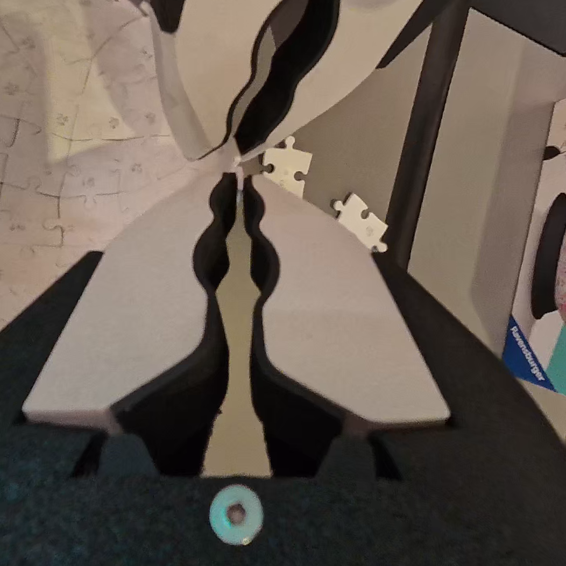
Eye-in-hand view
the point at 519,81 vs the point at 207,203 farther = The point at 519,81
the point at 181,73 depth value = 10.0 cm
the point at 477,544 to the point at 519,81 straight line = 32.6 cm
